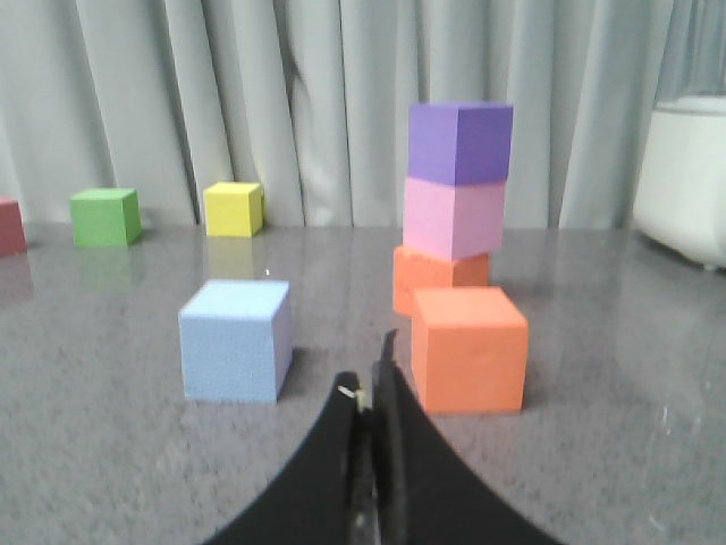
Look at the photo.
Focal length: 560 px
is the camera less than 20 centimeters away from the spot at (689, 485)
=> no
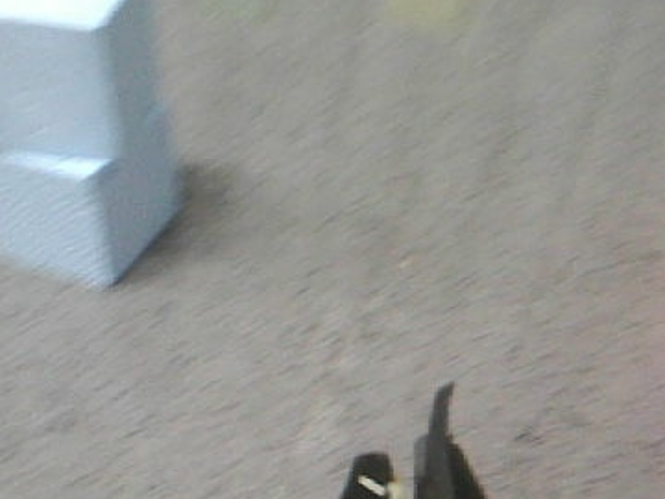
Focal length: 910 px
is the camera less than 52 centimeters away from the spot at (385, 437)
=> yes
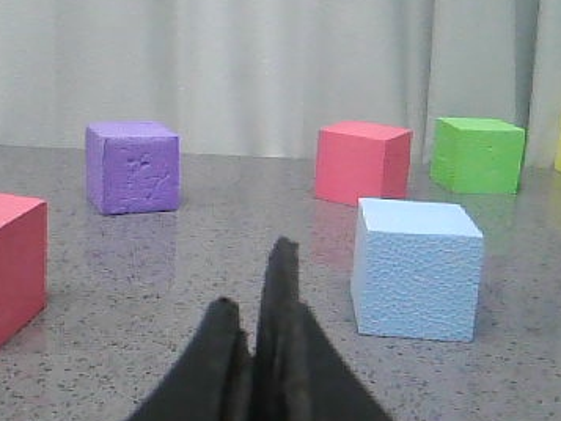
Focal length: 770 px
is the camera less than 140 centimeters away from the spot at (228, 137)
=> yes
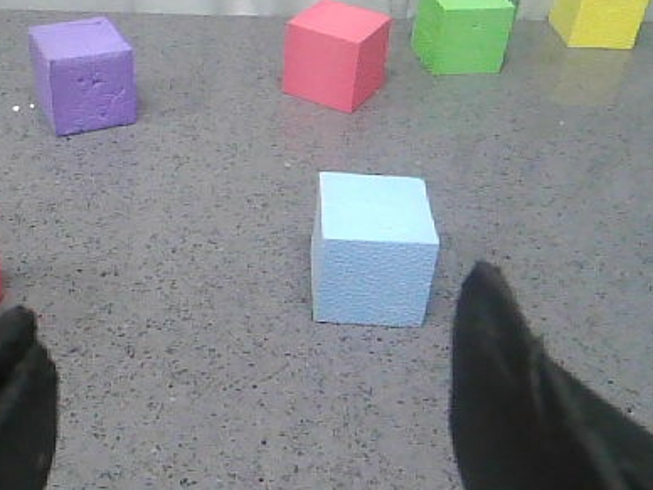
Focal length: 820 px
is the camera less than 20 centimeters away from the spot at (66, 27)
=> no
